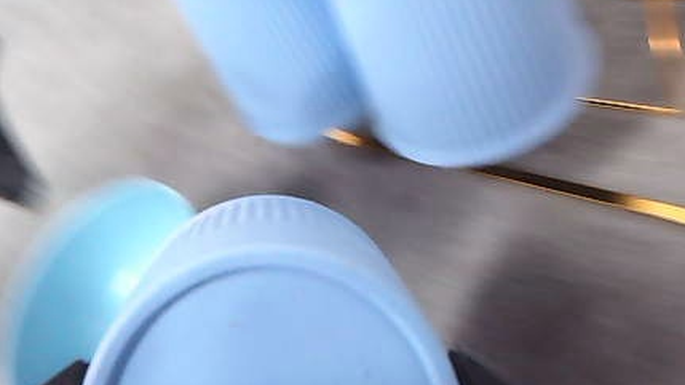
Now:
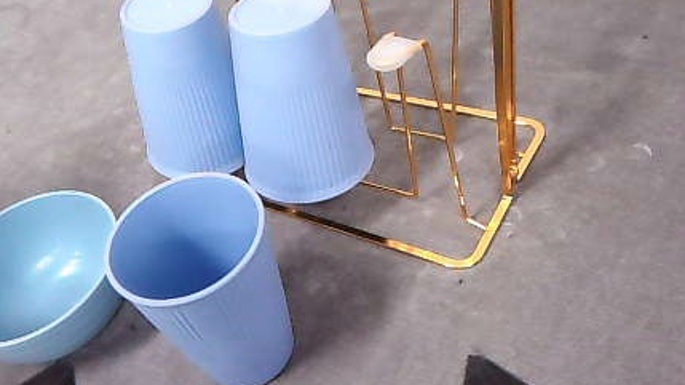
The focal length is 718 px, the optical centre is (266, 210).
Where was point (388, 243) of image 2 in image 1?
[639, 206]
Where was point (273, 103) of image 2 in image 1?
[389, 6]
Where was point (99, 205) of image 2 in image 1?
[176, 197]
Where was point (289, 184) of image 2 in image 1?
[446, 135]
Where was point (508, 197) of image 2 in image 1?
out of view
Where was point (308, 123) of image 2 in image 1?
[460, 30]
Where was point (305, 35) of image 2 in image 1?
out of view
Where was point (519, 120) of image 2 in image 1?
out of view
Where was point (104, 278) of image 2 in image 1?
hidden
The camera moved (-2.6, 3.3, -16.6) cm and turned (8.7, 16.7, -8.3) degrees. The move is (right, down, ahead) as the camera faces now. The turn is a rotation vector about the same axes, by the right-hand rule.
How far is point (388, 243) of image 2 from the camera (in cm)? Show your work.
Match in image 1: (639, 206)
Lens distortion: small
Corrected for the turn = (639, 206) rotated by (-8.7, -16.7, 8.3) degrees = (396, 347)
Shift in y = 347 - 243 = 104 px
Pixels from centre = 347 - 210 = 137 px
Depth = (focal length * move down - pixels from centre * move ahead) / shift = (718 * 3.3 - 137 * (-16.6)) / 104 = (2369.4 - (-2274.2)) / 104 = 4643.6 / 104 = 44.7 cm
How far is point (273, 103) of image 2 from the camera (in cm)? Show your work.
Match in image 1: (389, 6)
Lens distortion: small
Corrected for the turn = (389, 6) rotated by (-8.7, -16.7, 8.3) degrees = (197, 126)
Shift in x = 197 - 273 = -76 px
Pixels from centre = 197 - 266 = -69 px
Depth = (focal length * move right - pixels from centre * move ahead) / shift = (718 * (-2.6) - (-69) * (-16.6)) / (-76) = (-1866.8 - 1145.4) / (-76) = -3012.2 / (-76) = 39.6 cm
